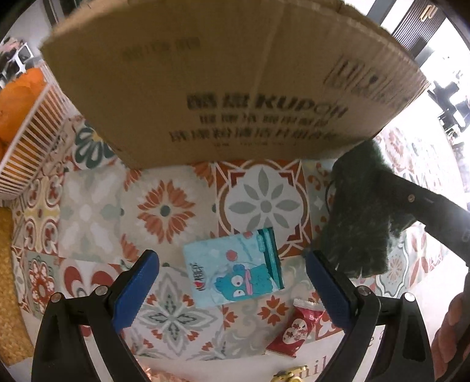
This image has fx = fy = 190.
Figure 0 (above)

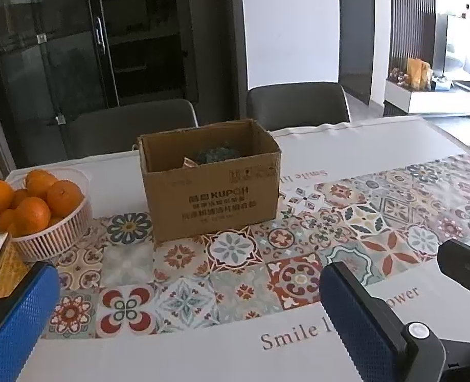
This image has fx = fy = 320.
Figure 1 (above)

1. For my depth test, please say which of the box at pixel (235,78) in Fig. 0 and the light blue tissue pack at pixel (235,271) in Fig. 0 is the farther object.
light blue tissue pack
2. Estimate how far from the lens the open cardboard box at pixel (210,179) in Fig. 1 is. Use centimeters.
51.1
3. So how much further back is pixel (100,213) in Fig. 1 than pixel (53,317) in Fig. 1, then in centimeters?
22.6
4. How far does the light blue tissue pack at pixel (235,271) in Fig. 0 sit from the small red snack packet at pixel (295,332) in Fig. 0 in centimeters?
8.5
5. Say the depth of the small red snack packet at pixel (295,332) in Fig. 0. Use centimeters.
12.3
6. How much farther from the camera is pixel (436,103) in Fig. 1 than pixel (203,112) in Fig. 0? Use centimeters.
245.0
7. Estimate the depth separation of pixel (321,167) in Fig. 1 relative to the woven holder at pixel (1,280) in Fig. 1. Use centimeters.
40.3
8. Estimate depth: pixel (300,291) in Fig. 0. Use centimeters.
15.3
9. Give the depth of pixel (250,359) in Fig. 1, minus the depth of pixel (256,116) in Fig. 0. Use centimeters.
26.8
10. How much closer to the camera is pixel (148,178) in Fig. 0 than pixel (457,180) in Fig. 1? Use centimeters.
53.0
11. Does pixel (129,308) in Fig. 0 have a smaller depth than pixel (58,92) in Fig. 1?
yep
